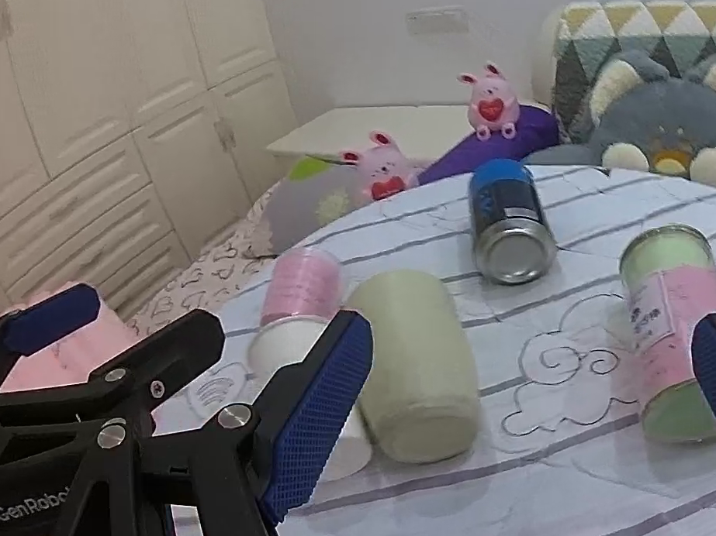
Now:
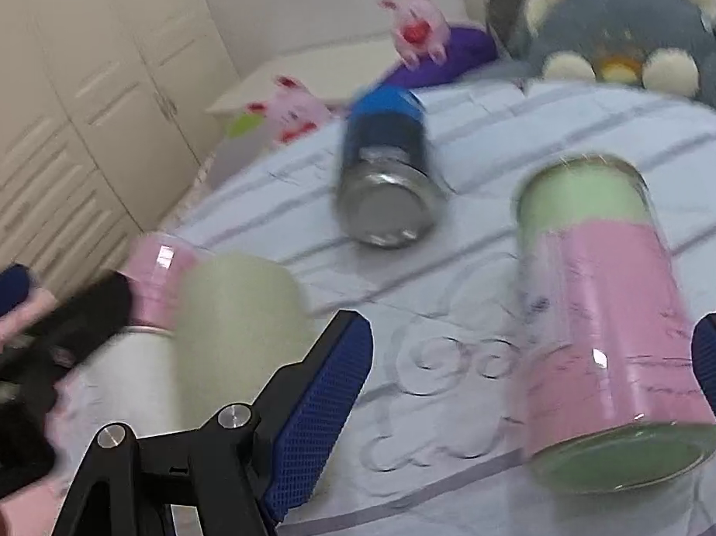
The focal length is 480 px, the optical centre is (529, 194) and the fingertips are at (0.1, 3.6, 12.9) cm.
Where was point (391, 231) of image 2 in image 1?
[519, 271]
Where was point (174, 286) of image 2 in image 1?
[321, 290]
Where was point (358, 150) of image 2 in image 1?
[499, 206]
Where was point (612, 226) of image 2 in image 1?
[695, 270]
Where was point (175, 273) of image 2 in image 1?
[323, 280]
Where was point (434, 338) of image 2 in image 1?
[554, 347]
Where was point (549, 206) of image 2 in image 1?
[652, 256]
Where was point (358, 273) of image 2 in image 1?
[483, 301]
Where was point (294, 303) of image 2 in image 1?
[453, 315]
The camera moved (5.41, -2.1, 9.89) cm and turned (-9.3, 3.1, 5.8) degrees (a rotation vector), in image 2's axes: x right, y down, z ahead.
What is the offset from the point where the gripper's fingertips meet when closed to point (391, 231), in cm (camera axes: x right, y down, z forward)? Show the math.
Same point in image 1: (519, 271)
Lens distortion: small
With the camera's turn undone = (519, 271) rotated by (9.3, -3.1, -5.8) degrees = (497, 195)
Disparity in x = 497 - 391 = 106 px
Pixels from centre = 497 - 529 = -32 px
Depth = (focal length * move right - pixels from centre * move ahead) / disparity = (480 * 5.41 - (-32) * 9.89) / 106 = (2596.8 - (-316.48)) / 106 = 2913.28 / 106 = 27.5 cm
Right of the camera ≈ -8.2 cm
Down from the camera ≈ 2.2 cm
From the fingertips = (right, down, depth) - fingertips = (-8.2, 2.2, 27.5) - (0.1, 3.6, 12.9) = (-8.3, -1.4, 14.6) cm
Would the fingertips close on that exact spot? no
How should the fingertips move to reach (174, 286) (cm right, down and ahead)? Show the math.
Same point in image 1: (321, 290)
Lens distortion: too large to triangulate
Depth by eye ≈ 23.9 cm
Right of the camera ≈ -22.6 cm
Down from the camera ≈ 5.9 cm
From the fingertips = (right, down, depth) - fingertips = (-22.6, 5.9, 23.9) - (0.1, 3.6, 12.9) = (-22.7, 2.3, 11.0) cm
Would the fingertips close on that exact spot? no
